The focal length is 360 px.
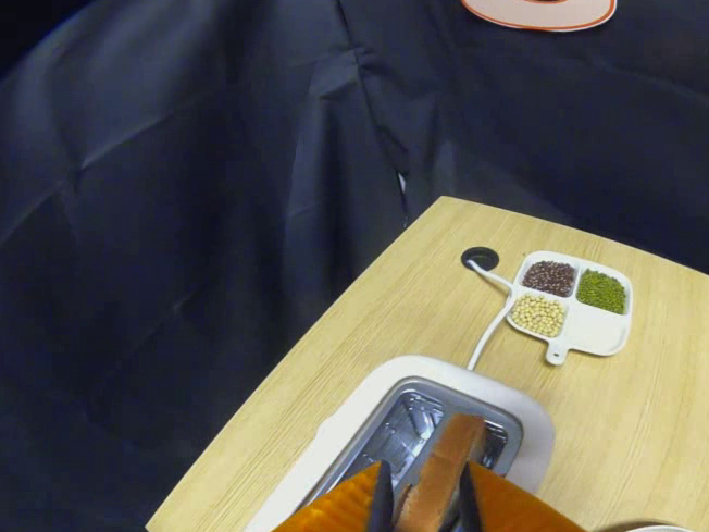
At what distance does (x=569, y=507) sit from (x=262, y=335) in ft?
2.488

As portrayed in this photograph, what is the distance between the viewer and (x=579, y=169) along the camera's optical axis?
1.833ft

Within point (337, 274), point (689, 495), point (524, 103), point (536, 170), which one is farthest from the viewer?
point (337, 274)

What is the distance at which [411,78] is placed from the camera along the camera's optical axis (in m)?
0.715

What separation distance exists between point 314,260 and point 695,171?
0.847 meters

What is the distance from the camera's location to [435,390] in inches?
7.54

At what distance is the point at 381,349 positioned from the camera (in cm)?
42.4

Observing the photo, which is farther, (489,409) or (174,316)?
(174,316)

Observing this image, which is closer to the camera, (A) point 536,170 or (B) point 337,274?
(A) point 536,170

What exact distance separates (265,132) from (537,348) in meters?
0.724

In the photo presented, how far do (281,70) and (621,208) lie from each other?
79.5cm

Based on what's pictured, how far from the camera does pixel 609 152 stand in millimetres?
485

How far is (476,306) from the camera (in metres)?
0.437

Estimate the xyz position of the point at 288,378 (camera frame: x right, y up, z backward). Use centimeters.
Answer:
(-8.8, -15.7, -42.5)

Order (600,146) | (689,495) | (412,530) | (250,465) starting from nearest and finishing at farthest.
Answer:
(412,530) < (689,495) < (250,465) < (600,146)

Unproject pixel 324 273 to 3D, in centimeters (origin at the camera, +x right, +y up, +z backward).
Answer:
(-7.8, -2.1, -92.1)

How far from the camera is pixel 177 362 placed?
2.210 ft

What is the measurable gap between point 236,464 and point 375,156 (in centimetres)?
79.8

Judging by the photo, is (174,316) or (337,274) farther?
(337,274)

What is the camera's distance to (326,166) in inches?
33.04

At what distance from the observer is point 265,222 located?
2.649ft

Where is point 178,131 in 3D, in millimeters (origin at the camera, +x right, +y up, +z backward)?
(-347, 306, -579)

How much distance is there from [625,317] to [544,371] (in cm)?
13.5
